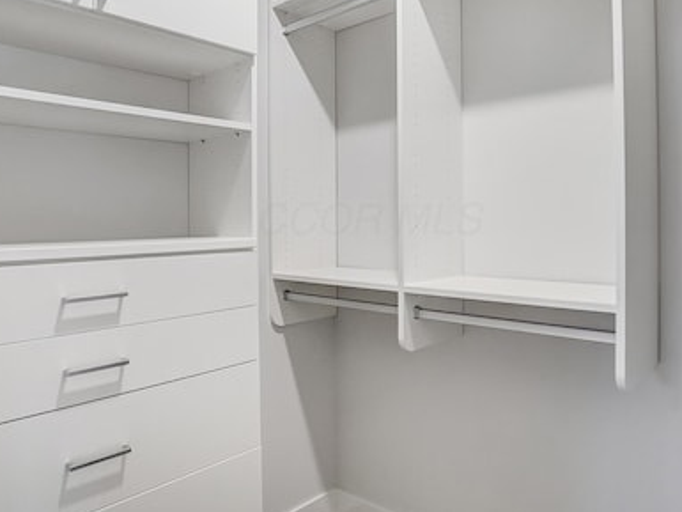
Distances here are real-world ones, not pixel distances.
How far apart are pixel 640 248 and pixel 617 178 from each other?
219mm

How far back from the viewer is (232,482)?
158 centimetres

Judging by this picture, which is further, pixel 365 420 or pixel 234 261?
pixel 365 420

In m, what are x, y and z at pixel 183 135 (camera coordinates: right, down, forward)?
(-0.52, -0.41, 1.67)

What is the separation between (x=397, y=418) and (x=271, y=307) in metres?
0.72

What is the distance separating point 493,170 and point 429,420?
1.04 m

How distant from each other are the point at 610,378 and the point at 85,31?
183cm

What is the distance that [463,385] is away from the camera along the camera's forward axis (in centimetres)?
194

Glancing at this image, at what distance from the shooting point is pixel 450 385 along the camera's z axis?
1.98 m

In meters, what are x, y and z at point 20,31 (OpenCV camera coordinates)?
(-0.84, -0.59, 1.32)

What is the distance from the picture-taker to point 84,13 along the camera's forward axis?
1.22m

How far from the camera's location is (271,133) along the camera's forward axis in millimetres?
2074

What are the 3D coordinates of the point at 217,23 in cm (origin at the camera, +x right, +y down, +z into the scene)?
(-36, -69, 145)

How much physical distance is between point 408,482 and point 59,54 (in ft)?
6.62

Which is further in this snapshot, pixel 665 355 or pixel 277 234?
pixel 277 234

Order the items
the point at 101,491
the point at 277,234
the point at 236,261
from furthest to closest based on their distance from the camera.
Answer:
the point at 277,234
the point at 236,261
the point at 101,491

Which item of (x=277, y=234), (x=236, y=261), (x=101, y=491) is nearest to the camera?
(x=101, y=491)

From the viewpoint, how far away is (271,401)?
2189 mm

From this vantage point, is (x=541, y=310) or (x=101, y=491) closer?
(x=101, y=491)

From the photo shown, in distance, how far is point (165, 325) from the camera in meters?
1.41

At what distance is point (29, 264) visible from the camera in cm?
118

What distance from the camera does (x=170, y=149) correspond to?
1.77 m

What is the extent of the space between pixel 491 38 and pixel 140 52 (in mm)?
1183
